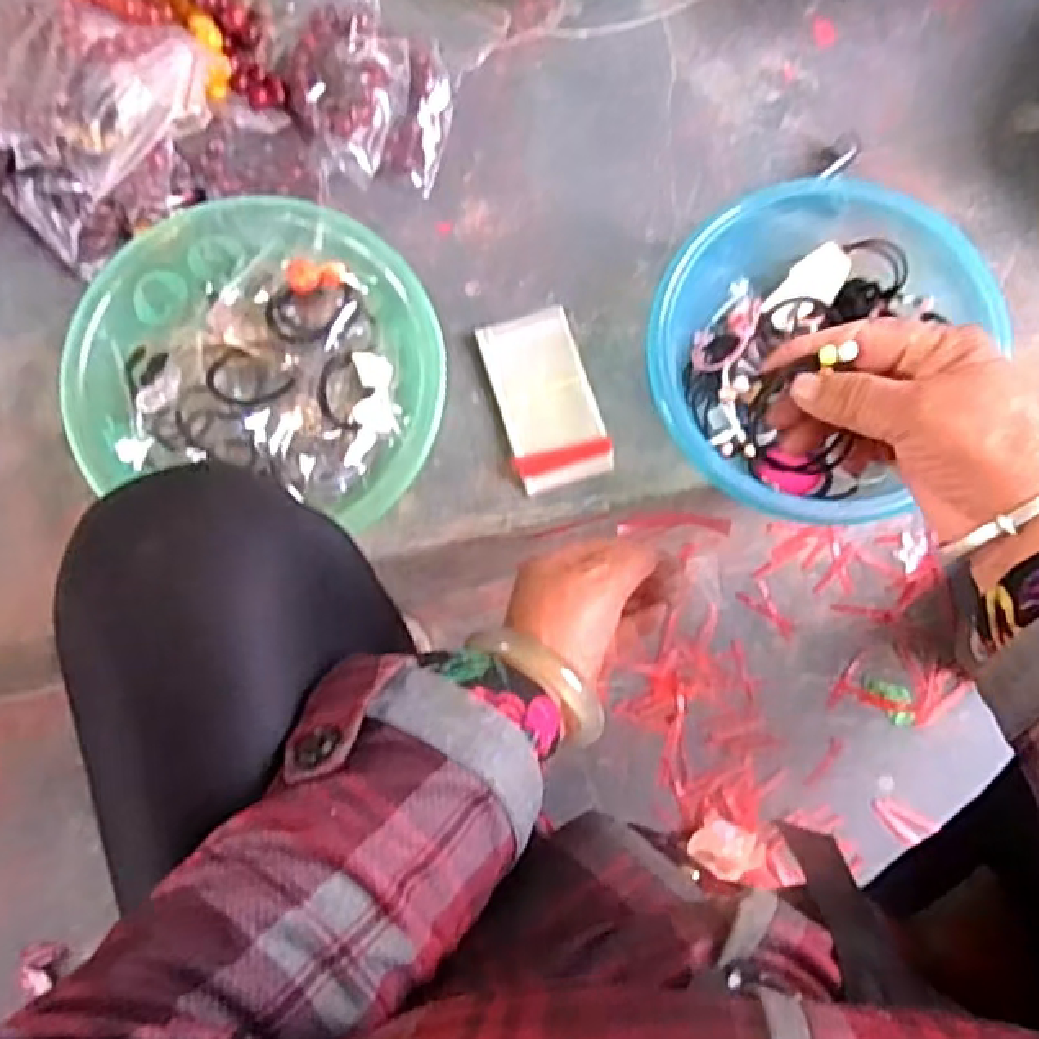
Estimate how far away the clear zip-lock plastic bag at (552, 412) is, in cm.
64.9
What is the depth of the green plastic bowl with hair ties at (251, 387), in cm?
61.9
